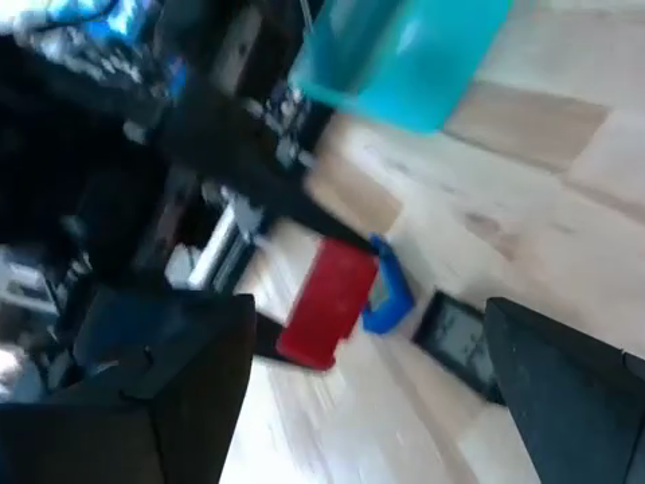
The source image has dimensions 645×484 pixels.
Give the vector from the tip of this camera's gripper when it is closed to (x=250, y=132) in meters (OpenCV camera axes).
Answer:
(-0.042, -0.062, 0.059)

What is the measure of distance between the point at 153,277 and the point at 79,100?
6.6 cm

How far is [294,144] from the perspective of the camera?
0.480m

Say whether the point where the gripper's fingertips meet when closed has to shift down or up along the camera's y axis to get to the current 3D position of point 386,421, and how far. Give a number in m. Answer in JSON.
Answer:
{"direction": "down", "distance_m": 0.087}

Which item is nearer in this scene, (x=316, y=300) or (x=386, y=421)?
(x=316, y=300)

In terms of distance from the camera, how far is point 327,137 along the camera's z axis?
1.564ft

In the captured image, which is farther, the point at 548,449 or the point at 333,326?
the point at 333,326

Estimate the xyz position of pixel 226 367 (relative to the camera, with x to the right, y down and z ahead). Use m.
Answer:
(-0.018, 0.023, 0.081)

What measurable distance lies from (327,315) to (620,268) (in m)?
0.133

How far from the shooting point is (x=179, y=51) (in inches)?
6.23

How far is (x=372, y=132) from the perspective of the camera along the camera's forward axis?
1.293 feet

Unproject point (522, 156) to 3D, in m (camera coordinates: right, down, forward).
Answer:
(0.113, -0.048, 0.242)

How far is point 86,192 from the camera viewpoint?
5.94 inches

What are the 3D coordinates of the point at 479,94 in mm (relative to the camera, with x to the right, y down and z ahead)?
(106, -99, 290)

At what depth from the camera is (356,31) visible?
443 millimetres

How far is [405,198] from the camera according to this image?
0.320 metres

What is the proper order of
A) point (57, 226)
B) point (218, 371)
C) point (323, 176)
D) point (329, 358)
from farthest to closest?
point (323, 176), point (57, 226), point (329, 358), point (218, 371)

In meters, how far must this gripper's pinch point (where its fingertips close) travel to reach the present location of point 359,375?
0.196

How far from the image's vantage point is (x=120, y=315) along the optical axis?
0.145m

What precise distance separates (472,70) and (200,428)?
0.301m

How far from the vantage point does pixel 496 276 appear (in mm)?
227

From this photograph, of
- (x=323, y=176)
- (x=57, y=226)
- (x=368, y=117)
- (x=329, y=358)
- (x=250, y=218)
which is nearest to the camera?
(x=329, y=358)

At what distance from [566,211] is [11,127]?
0.223m

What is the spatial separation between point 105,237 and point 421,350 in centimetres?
17.9

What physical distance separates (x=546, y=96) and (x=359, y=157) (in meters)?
0.183

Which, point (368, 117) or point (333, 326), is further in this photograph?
point (368, 117)

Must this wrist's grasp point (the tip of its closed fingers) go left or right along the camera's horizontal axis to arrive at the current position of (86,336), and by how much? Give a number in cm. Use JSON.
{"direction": "left", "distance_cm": 9.2}
